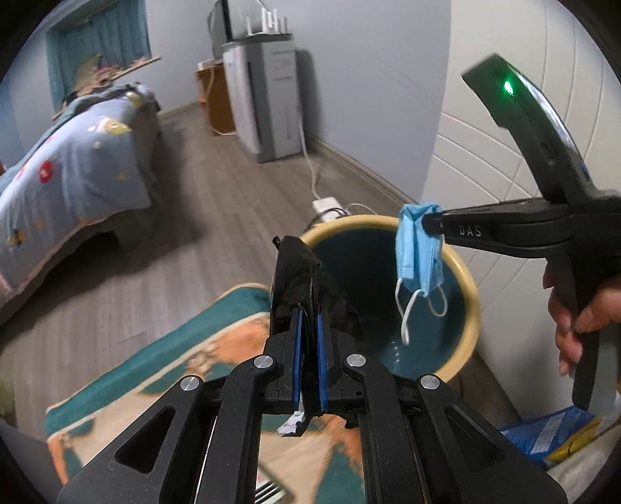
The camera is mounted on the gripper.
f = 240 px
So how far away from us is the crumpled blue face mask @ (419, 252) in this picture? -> Roughly 0.205 meters.
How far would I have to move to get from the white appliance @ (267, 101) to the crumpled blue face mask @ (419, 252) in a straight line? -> Roughly 0.937 meters.
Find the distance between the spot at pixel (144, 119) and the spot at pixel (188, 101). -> Roughly 1.825 meters.
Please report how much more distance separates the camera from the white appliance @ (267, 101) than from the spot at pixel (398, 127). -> Roughly 0.244 meters.
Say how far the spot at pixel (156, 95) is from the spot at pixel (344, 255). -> Roughly 3.205 meters.
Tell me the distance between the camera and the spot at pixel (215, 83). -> Roughly 1.097 meters.
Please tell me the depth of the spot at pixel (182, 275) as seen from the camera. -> Roughly 0.622 meters.
